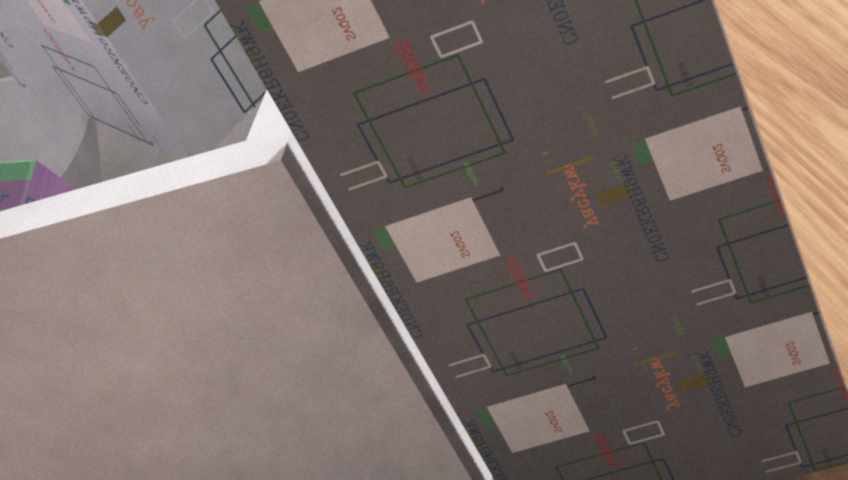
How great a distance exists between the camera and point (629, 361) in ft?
1.012

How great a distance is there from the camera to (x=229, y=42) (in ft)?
1.489

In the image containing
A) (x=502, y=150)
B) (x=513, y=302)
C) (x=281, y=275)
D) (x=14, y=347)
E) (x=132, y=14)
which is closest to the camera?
(x=502, y=150)

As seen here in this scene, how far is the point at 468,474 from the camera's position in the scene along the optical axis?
35.8cm

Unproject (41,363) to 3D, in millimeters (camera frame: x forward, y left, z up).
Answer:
(354, 98, -32)

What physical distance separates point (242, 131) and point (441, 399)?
259 mm

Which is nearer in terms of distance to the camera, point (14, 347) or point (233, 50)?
point (14, 347)

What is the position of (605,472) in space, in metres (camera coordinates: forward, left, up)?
(0.331, -0.043, -0.056)

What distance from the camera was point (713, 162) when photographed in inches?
10.85

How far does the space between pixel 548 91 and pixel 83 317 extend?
0.458 ft

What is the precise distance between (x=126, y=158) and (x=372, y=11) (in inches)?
14.70

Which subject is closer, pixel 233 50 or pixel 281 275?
pixel 281 275

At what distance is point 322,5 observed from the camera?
256 mm

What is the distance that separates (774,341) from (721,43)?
7.7cm

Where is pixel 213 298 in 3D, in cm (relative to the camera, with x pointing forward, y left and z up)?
(33.0, 5.0, -1.4)

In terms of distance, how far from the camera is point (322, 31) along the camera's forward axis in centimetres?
26.0

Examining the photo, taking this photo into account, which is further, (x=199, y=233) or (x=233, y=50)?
(x=233, y=50)

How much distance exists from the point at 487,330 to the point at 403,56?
0.071m

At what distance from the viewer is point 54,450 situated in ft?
1.236

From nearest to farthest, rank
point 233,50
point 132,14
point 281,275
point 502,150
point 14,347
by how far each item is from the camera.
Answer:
point 502,150
point 281,275
point 14,347
point 132,14
point 233,50

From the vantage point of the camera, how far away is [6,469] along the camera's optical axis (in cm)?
38.5

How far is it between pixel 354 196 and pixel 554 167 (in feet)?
0.135

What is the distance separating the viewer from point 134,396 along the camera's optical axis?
35.7 cm
